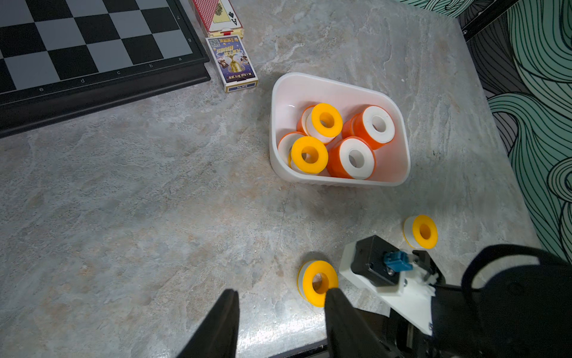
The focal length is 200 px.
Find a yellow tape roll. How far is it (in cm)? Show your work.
Pixel: (307, 146)
Edge pixels: (290, 152), (328, 157)
Apparent size = √((328 − 290)² + (157 − 152)²) = 38 px
Physical size ≈ 6.2 cm
Distance = focal length × physical size ÷ apparent size = 200 × 6.2 ÷ 38 = 32.6 cm
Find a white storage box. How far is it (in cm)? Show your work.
Pixel: (300, 90)
Edge pixels: (336, 185), (345, 83)
Apparent size = √((345 − 336)² + (185 − 83)²) = 102 px
Physical size ≈ 17.4 cm
Distance = focal length × physical size ÷ apparent size = 200 × 17.4 ÷ 102 = 34.1 cm
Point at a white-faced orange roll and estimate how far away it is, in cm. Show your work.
Pixel: (352, 158)
Edge pixels: (349, 178), (354, 136)
Apparent size = √((354 − 349)² + (178 − 136)²) = 42 px
Physical size ≈ 7.1 cm
Distance = focal length × physical size ÷ apparent size = 200 × 7.1 ÷ 42 = 33.8 cm
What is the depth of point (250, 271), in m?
0.293
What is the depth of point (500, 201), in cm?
48.8
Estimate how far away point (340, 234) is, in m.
0.345
